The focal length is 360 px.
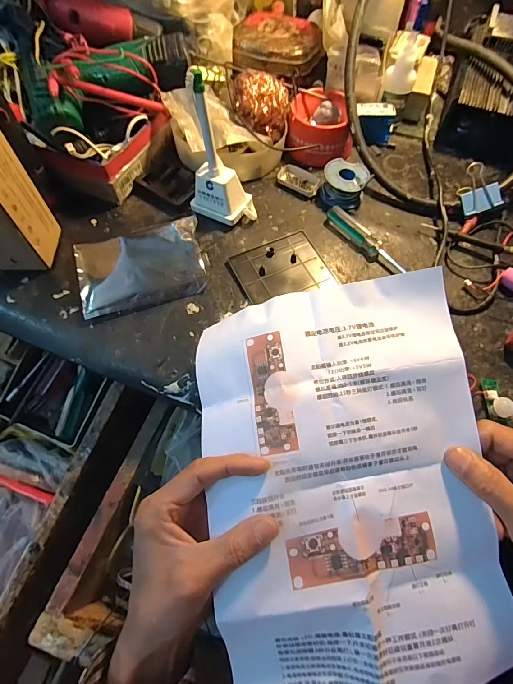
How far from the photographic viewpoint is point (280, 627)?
0.251 m

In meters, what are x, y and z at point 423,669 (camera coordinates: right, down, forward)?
(0.112, 0.218, 0.235)

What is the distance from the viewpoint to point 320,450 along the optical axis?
0.843 feet

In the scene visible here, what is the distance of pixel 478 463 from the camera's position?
0.811ft

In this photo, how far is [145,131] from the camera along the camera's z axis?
41.5cm

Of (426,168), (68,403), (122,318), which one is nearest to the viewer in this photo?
(122,318)

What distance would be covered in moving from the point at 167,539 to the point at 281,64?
1.774 ft

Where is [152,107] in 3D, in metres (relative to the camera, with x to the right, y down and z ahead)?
(-0.114, -0.259, 0.408)

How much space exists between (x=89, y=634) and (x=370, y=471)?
0.280 m

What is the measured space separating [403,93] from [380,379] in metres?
0.392

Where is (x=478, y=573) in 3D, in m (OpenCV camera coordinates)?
(0.159, 0.165, 0.251)

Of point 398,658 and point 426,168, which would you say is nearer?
point 398,658

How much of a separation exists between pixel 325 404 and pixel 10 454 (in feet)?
1.227

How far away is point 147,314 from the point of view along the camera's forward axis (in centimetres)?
36.4

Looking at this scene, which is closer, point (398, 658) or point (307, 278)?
point (398, 658)

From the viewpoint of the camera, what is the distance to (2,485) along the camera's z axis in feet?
1.306

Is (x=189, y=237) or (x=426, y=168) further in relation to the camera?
(x=426, y=168)

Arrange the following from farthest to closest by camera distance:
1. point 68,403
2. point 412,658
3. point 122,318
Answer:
point 68,403 > point 122,318 > point 412,658

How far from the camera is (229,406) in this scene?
0.284 m

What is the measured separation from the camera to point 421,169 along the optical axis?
1.521ft

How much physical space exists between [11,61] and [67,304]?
11.02 inches

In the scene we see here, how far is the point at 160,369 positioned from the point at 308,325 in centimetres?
15.0

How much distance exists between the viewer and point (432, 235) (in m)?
0.417
